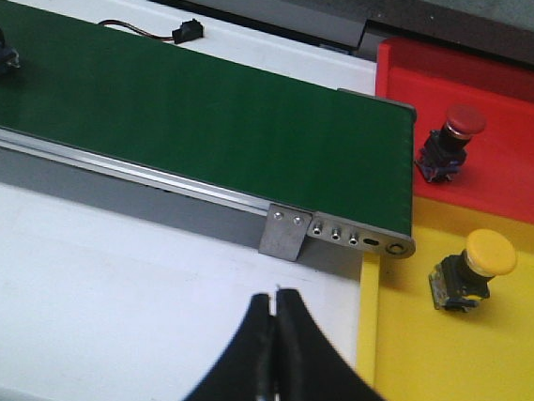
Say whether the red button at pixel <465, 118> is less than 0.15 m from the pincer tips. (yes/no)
no

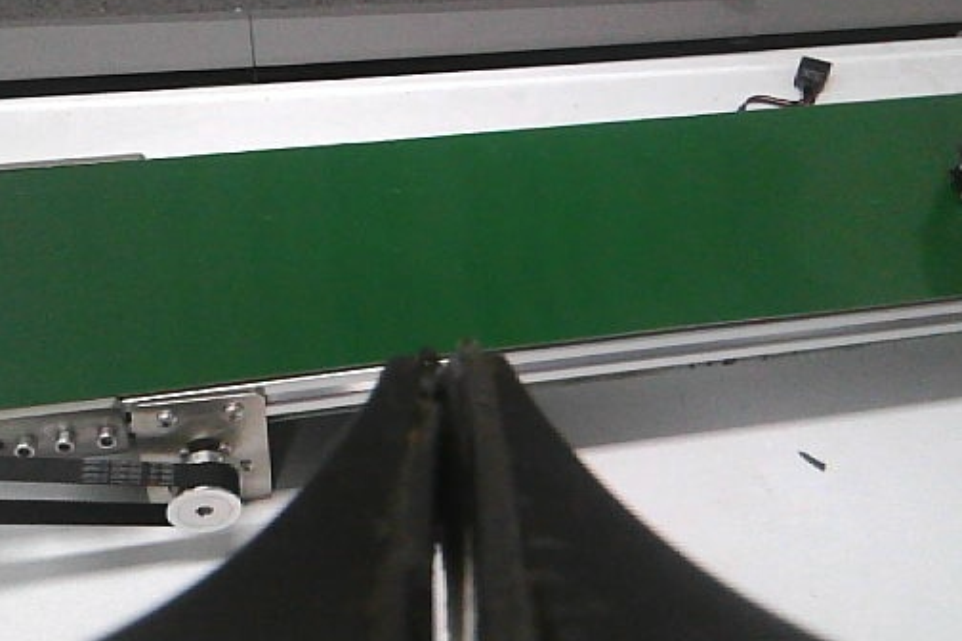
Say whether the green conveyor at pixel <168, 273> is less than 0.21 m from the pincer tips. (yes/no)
no

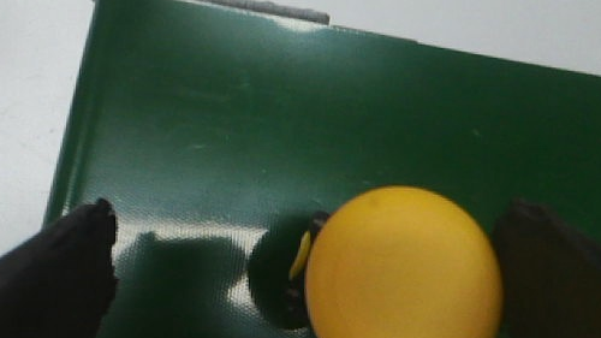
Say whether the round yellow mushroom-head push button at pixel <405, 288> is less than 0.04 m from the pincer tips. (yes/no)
yes

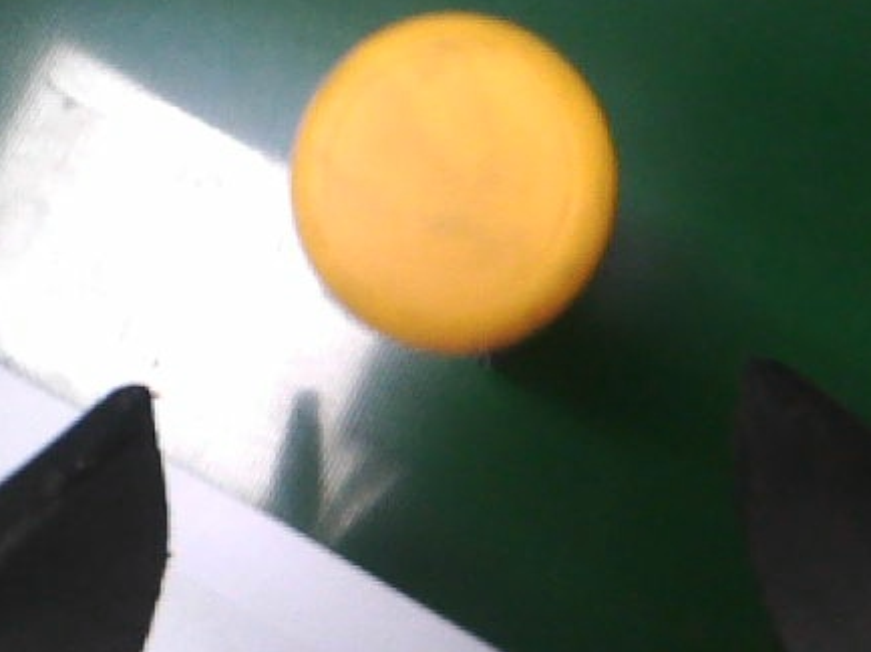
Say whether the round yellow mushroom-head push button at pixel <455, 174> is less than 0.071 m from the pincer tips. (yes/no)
yes

